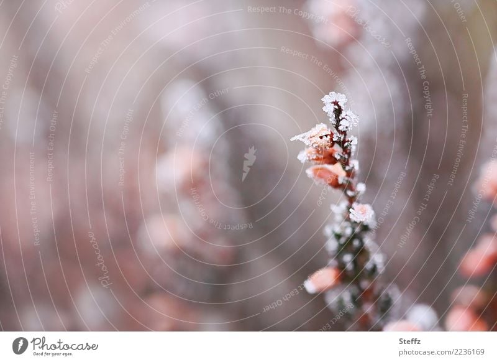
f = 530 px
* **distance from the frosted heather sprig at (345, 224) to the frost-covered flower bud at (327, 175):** 0.7 cm
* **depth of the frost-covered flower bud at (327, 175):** 6.7 cm
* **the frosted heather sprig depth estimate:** 6.8 cm
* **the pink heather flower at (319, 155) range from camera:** 6.7 cm
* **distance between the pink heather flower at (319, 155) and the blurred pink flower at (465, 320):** 2.9 cm
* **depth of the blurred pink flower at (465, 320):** 7.0 cm
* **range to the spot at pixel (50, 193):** 7.1 cm
